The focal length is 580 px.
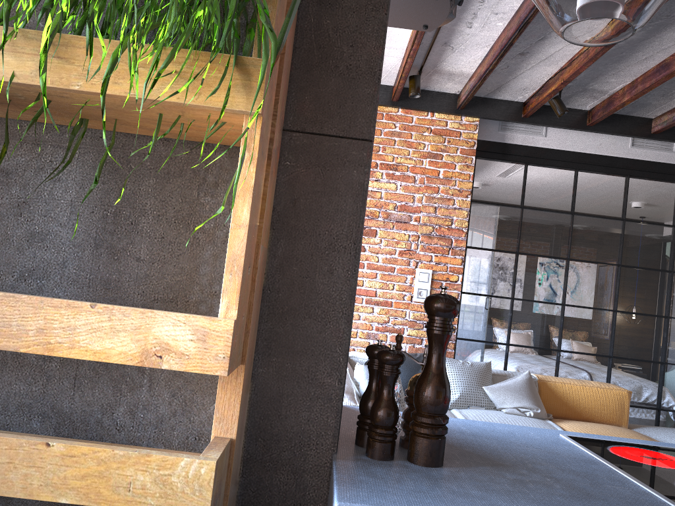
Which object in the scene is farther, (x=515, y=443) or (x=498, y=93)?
(x=498, y=93)

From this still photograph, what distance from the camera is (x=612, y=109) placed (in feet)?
13.8

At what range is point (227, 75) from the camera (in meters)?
0.73

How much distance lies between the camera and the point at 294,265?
3.05 ft

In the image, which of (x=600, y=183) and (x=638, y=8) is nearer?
(x=638, y=8)

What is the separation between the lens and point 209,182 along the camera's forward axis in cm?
93

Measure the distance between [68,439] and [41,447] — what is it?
211 millimetres

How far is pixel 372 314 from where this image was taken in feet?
14.9

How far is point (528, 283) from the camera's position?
4.77 meters

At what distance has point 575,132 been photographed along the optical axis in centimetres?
481

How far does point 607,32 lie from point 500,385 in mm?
3046

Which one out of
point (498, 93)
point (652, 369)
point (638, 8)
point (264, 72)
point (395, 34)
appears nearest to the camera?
point (264, 72)

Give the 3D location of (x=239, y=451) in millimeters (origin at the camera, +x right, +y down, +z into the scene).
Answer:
(-147, 292, 876)

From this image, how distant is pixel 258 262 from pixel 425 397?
34 centimetres

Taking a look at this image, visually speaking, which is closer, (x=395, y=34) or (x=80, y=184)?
(x=80, y=184)

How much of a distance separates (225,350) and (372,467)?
314mm

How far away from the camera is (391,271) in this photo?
455 centimetres

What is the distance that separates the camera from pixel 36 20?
3.09 ft

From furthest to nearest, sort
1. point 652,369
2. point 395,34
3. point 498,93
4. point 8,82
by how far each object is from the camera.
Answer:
point 652,369, point 498,93, point 395,34, point 8,82

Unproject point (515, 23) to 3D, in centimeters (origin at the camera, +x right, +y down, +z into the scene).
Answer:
(97, -127, 319)

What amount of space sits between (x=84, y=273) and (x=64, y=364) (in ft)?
0.47

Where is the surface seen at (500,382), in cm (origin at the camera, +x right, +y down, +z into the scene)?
(113, 87, 403)

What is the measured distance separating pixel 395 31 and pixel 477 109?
1.22 m
